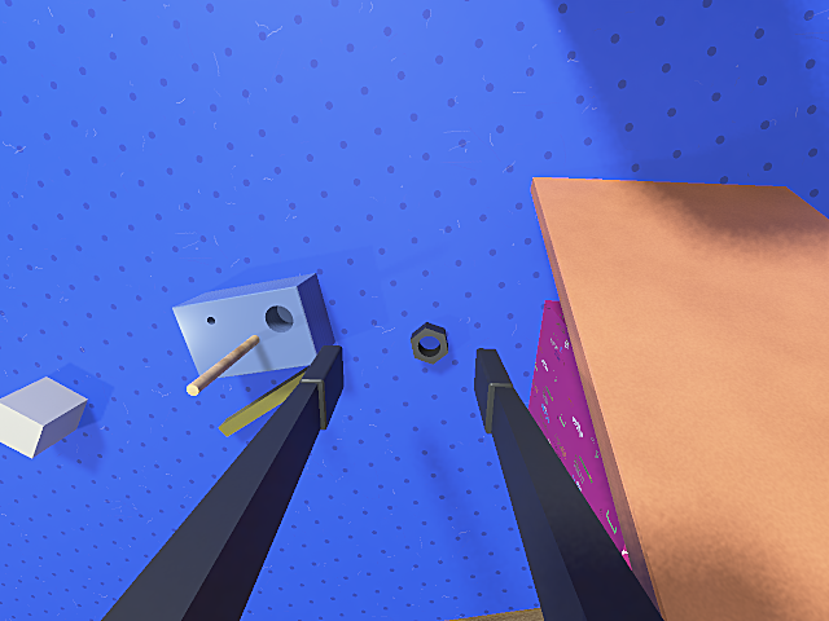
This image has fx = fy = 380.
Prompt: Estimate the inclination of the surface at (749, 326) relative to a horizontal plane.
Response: Roughly 64°

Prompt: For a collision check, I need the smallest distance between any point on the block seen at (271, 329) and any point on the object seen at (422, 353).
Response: Roughly 46 mm

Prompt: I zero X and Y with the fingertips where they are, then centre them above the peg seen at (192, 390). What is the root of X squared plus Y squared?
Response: Roughly 83 mm

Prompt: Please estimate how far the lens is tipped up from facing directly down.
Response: Roughly 19°

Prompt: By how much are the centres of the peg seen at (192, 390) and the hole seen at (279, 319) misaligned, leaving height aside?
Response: Roughly 18 mm

